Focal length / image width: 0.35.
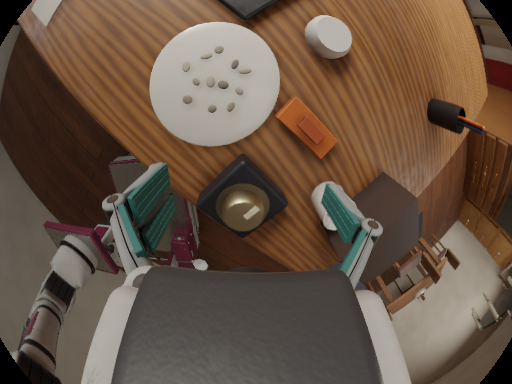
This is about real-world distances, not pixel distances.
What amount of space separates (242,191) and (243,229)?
0.260 feet

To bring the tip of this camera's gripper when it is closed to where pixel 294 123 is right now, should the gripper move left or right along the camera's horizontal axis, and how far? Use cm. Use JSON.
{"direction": "right", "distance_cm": 8.2}

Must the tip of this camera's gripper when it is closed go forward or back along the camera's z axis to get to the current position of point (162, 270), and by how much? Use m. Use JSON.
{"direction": "back", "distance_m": 0.112}

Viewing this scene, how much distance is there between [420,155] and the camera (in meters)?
0.415

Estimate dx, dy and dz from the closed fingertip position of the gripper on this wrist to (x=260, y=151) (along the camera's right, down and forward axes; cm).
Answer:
(1.6, -8.6, 24.0)

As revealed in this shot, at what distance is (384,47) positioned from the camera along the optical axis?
0.812 feet

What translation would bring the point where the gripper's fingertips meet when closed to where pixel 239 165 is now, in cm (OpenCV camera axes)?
(-2.5, -4.9, 19.6)

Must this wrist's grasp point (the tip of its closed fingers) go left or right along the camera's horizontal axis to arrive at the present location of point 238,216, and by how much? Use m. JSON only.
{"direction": "left", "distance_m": 0.027}

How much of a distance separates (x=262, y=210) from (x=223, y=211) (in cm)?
7.6

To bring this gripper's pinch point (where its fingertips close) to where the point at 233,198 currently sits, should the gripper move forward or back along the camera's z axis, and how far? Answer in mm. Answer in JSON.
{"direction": "forward", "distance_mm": 197}

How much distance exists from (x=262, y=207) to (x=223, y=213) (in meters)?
0.077

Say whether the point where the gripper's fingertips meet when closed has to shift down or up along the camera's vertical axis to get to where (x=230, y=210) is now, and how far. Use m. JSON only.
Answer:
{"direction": "down", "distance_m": 0.036}

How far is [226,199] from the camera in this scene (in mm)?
346

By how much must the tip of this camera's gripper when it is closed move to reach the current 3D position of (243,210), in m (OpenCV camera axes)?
(-0.017, 0.036, 0.200)

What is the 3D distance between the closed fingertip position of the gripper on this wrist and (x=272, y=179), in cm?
28.3

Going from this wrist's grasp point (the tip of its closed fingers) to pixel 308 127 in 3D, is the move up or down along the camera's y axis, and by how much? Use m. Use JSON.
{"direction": "up", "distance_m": 0.125}

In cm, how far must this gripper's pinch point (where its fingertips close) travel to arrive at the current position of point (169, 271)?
11.2

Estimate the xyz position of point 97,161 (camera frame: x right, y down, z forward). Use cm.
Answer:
(-130.5, -25.1, 103.5)

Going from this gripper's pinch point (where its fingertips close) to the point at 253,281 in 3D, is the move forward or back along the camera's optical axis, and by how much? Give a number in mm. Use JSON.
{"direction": "back", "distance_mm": 112}

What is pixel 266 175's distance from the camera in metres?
0.389
